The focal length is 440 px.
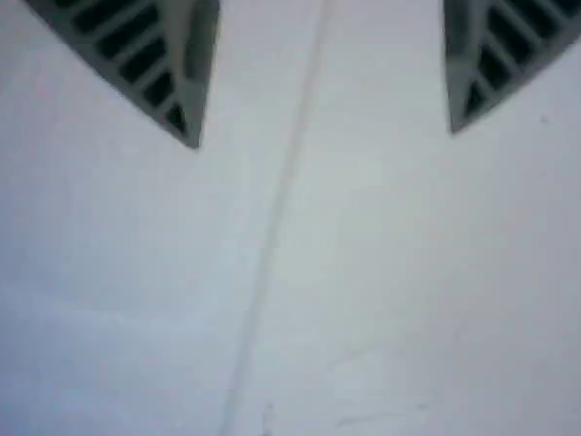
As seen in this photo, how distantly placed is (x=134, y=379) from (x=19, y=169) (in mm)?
108

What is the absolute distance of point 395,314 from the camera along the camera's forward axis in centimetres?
20.4

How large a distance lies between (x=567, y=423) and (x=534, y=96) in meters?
0.150

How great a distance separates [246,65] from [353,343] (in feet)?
0.437

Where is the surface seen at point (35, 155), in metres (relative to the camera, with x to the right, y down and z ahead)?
(-0.112, -0.028, 0.196)

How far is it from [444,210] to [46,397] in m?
0.200

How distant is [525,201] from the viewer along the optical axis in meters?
0.199

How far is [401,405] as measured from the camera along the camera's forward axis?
20.7 centimetres

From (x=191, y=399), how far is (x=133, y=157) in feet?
0.371

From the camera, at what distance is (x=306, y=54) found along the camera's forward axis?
0.194 meters

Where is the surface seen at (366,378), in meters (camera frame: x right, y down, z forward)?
(0.035, 0.073, 0.206)

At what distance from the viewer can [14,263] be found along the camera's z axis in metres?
0.200

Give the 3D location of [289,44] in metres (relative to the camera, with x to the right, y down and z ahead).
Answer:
(0.000, -0.076, 0.194)

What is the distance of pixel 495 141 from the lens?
197 millimetres

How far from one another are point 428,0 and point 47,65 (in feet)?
0.550

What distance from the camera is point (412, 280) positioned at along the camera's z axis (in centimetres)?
20.2

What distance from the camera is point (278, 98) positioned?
195 millimetres

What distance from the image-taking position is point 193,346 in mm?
204
